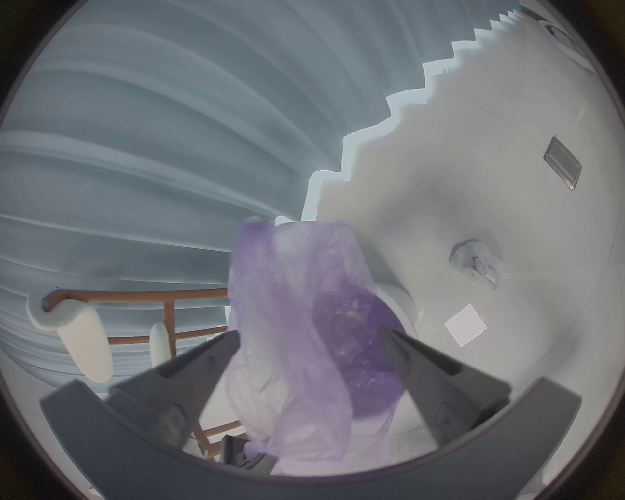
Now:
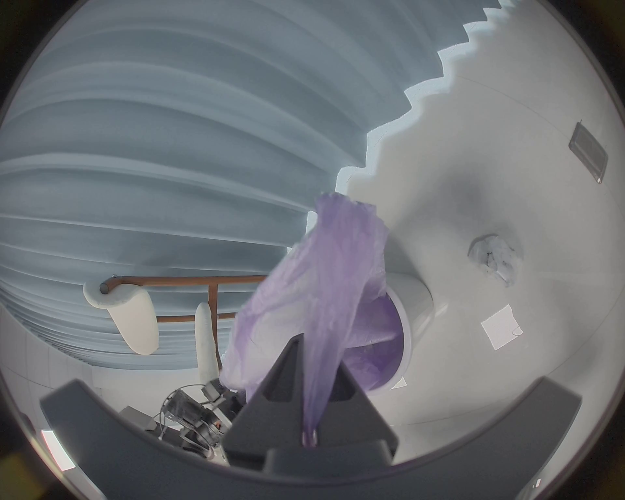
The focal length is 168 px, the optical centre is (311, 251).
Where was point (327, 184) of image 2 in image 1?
[299, 188]
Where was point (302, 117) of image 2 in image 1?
[283, 108]
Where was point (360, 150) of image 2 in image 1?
[337, 153]
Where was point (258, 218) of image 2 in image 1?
[221, 223]
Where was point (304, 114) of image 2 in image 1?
[285, 106]
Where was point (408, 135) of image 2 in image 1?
[386, 142]
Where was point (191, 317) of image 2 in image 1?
[146, 338]
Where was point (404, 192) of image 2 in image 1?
[381, 198]
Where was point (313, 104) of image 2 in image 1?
[295, 98]
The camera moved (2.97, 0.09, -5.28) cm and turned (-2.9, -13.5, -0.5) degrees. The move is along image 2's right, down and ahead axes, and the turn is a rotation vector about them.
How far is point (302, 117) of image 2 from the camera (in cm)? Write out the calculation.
Same point in image 1: (283, 108)
Lens distortion: too large to triangulate
Estimated depth ≈ 32.2 cm
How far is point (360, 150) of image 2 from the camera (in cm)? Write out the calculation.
Same point in image 1: (337, 153)
Lens distortion: too large to triangulate
Estimated depth ≈ 46.6 cm
